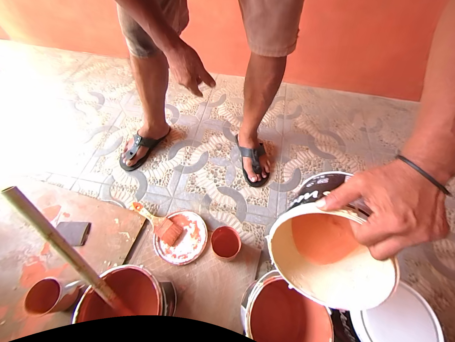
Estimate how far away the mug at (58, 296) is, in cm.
55.0
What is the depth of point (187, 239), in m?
0.670
